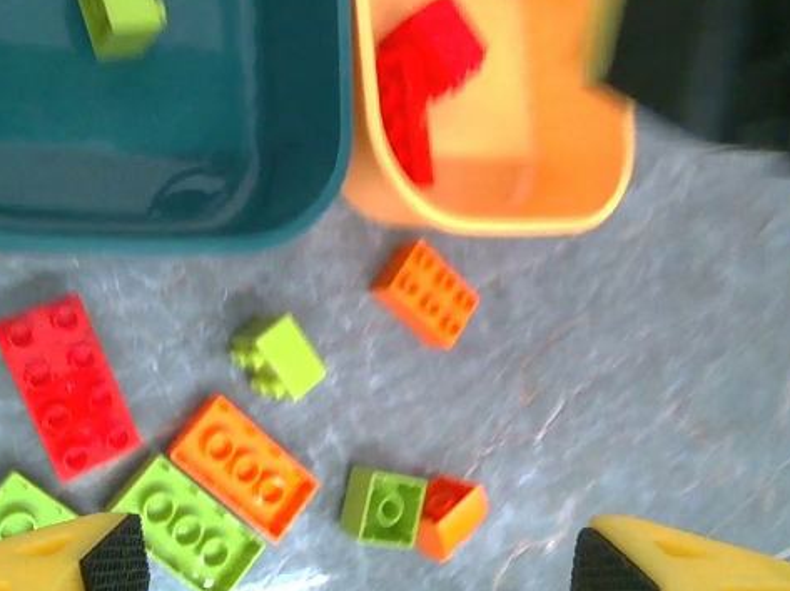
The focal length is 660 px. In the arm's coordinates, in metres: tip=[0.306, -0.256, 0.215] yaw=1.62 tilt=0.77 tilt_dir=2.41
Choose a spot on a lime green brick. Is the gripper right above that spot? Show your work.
Lime green brick: pixel (204, 546)
Where the gripper would land: (94, 425)
Offset right in the image ≈ 0.044 m
Offset up in the image ≈ -0.053 m
Image right, in the arm's axes = (cos(yaw), sin(yaw)) = (cos(1.62), sin(1.62)) = (-0.049, 0.999)
Image up, in the arm's axes = (-sin(yaw), cos(yaw)) = (-0.999, -0.049)
Move = offset right · image right + offset up · image up = 0.044 · (-0.049, 0.999) + (-0.053) · (-0.999, -0.049) = (0.051, 0.047) m
New position = tip + move = (0.306, -0.256) + (0.051, 0.047) = (0.357, -0.209) m
Distance to move = √(0.051² + 0.047²) = 0.069 m
Lined up (within 0.02 m)? 0.069 ≥ 0.02, so no
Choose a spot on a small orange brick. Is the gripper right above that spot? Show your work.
Small orange brick: pixel (456, 505)
Where the gripper would land: (94, 425)
Offset right in the image ≈ 0.163 m
Offset up in the image ≈ -0.049 m
Image right, in the arm's axes = (cos(yaw), sin(yaw)) = (cos(1.62), sin(1.62)) = (-0.049, 0.999)
Image up, in the arm's axes = (-sin(yaw), cos(yaw)) = (-0.999, -0.049)
Move = offset right · image right + offset up · image up = 0.163 · (-0.049, 0.999) + (-0.049) · (-0.999, -0.049) = (0.041, 0.165) m
New position = tip + move = (0.306, -0.256) + (0.041, 0.165) = (0.347, -0.091) m
Distance to move = √(0.041² + 0.165²) = 0.170 m
Lined up (within 0.02 m)? 0.170 ≥ 0.02, so no
